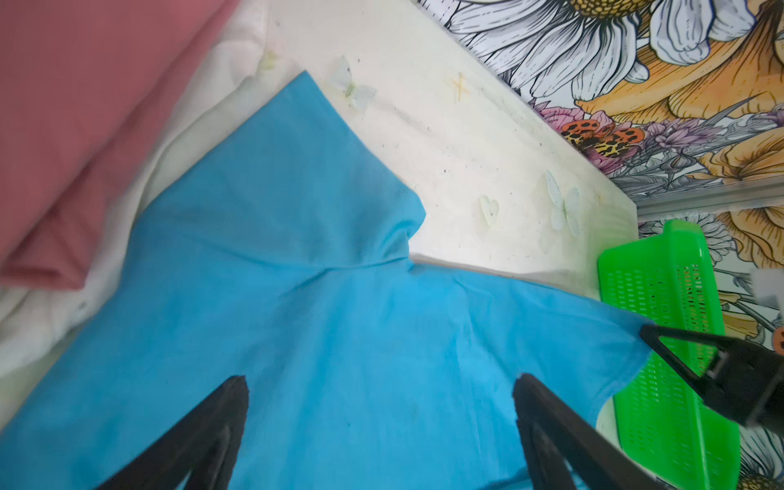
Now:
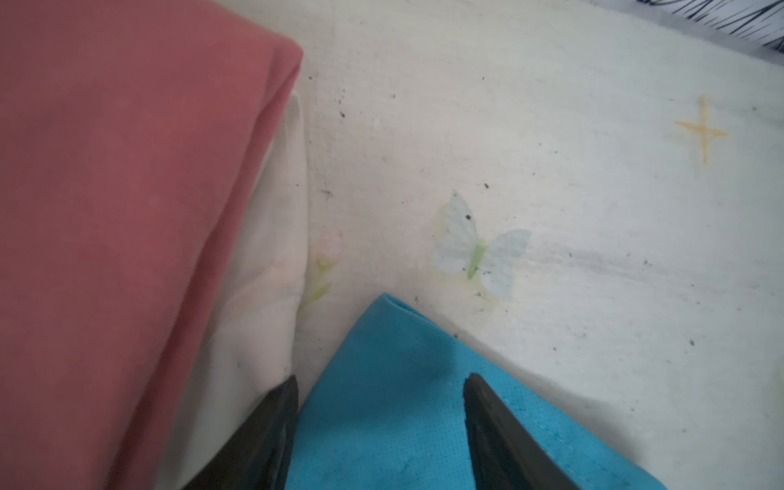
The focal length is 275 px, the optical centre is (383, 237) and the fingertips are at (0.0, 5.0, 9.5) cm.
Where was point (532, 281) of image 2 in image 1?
[376, 112]
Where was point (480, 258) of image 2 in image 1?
[352, 90]
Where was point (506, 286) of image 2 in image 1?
[363, 108]
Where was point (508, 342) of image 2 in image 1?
[361, 132]
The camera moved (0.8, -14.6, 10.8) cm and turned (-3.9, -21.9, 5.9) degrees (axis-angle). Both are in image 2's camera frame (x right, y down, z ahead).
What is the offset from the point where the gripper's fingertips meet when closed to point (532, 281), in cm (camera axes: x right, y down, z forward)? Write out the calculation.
Same point in image 1: (376, 112)
Lens distortion: small, but non-square pixels can throw off triangulation
Depth by eye ≈ 12.2 cm
Right of the camera = (x - centre x) · depth / focal length = (532 - 383) · 12.2 / 275 = 6.6 cm
Down from the camera = (y - centre y) · depth / focal length = (281 - 237) · 12.2 / 275 = 2.0 cm
From the fingertips = (right, down, depth) - fingertips = (6.6, 2.0, 12.2) - (0.0, 5.0, 9.5) = (6.6, -3.0, 2.7) cm
Would the fingertips close on that exact spot? no
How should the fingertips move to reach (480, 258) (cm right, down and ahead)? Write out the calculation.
Same point in image 1: (352, 90)
Lens distortion: small, but non-square pixels can throw off triangulation
Depth by eye ≈ 11.8 cm
Right of the camera = (x - centre x) · depth / focal length = (480 - 383) · 11.8 / 275 = 4.2 cm
Down from the camera = (y - centre y) · depth / focal length = (258 - 237) · 11.8 / 275 = 0.9 cm
From the fingertips = (right, down, depth) - fingertips = (4.2, 0.9, 11.8) - (0.0, 5.0, 9.5) = (4.2, -4.1, 2.3) cm
Would the fingertips close on that exact spot? no
